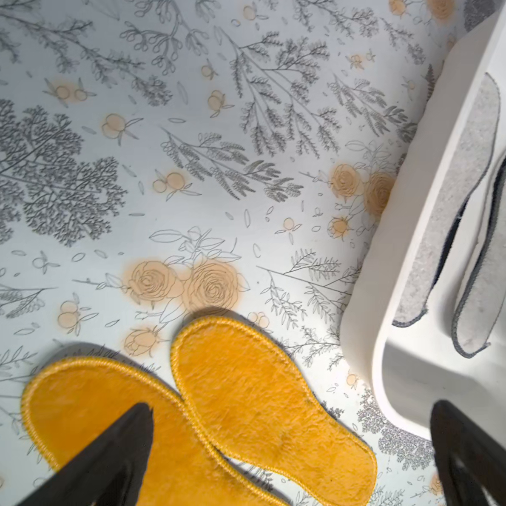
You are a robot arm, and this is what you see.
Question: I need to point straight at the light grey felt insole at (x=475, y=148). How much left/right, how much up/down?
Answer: Slide 18.5 centimeters to the right and 4.6 centimeters up.

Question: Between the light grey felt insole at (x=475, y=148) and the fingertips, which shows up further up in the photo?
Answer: In the photo, the light grey felt insole at (x=475, y=148) appears further up.

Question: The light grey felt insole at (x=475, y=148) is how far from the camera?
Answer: Maybe 28.3 centimeters.

